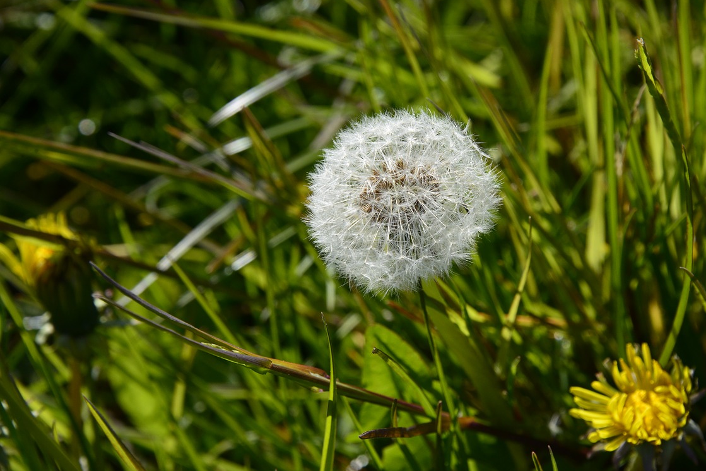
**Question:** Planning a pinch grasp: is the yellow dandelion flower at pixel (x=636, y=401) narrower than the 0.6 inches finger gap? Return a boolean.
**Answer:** false

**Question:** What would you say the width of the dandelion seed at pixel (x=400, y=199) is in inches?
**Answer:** roughly 1.8 inches

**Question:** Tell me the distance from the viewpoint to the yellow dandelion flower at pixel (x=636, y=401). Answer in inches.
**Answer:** roughly 9.4 inches

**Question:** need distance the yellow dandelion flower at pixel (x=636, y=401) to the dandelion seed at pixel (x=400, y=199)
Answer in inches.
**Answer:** roughly 2.9 inches

